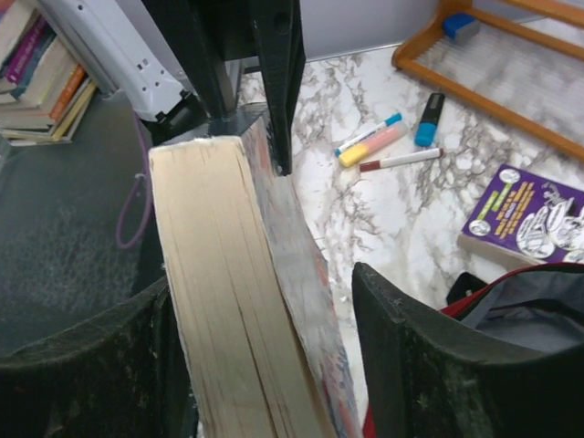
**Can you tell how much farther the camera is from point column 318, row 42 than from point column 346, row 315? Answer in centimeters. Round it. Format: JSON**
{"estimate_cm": 30}

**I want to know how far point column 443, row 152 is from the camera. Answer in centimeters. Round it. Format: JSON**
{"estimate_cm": 58}

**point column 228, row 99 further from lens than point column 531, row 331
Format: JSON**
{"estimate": false}

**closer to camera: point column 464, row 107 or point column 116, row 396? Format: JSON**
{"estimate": "point column 116, row 396"}

